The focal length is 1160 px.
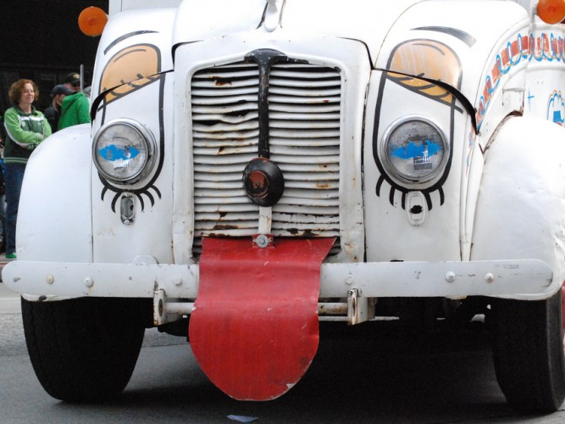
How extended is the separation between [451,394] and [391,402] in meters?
0.33

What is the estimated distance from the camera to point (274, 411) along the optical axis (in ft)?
16.6

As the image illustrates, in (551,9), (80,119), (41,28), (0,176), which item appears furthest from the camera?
(41,28)

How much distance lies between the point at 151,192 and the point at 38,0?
670 inches

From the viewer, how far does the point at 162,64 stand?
4.84 meters

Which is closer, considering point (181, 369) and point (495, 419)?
point (495, 419)

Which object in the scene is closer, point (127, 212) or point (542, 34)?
point (127, 212)

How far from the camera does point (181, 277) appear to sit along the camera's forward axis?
451cm

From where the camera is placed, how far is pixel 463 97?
14.9ft

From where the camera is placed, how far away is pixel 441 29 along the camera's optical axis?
476 centimetres

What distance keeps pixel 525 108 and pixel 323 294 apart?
5.44ft

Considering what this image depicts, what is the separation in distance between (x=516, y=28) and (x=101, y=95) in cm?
187

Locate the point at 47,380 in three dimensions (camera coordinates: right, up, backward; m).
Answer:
(-1.03, -0.74, -5.12)

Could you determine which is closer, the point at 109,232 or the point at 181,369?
the point at 109,232

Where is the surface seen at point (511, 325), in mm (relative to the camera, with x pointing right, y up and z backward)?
(897, -444, -4571)

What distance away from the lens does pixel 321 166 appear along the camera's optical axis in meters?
4.52

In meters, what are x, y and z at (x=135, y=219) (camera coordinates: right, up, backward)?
(-0.60, -0.03, -4.75)

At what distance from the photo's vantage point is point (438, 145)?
4.44 m

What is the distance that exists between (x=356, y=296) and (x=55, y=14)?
57.9ft

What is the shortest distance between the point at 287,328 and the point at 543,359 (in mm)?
1061

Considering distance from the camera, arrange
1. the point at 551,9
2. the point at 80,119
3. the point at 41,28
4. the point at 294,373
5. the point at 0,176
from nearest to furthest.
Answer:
the point at 294,373, the point at 551,9, the point at 80,119, the point at 0,176, the point at 41,28

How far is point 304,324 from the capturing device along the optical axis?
166 inches

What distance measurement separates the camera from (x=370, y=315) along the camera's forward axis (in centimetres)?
447
